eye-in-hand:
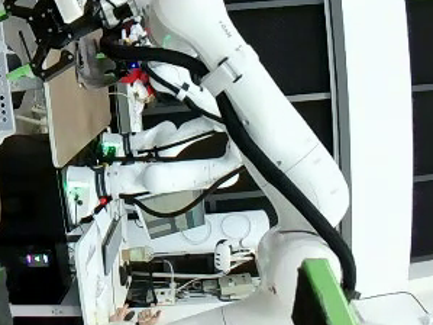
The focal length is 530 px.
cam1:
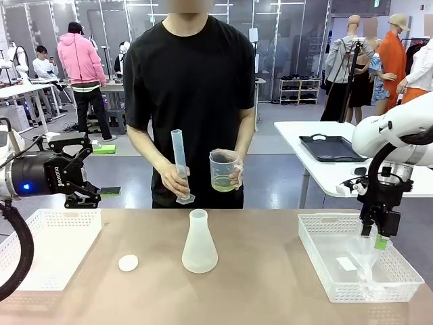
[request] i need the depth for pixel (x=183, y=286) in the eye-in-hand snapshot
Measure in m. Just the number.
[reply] 4.6
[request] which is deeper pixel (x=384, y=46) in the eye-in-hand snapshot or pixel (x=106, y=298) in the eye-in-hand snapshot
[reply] pixel (x=384, y=46) in the eye-in-hand snapshot
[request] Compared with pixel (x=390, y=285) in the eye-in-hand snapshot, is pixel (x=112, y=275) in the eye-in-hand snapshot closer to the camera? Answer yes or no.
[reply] Yes
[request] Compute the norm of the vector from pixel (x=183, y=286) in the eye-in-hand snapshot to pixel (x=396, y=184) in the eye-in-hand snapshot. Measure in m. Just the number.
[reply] 2.1
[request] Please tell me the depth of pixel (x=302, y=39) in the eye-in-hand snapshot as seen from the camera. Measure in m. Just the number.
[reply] 4.8
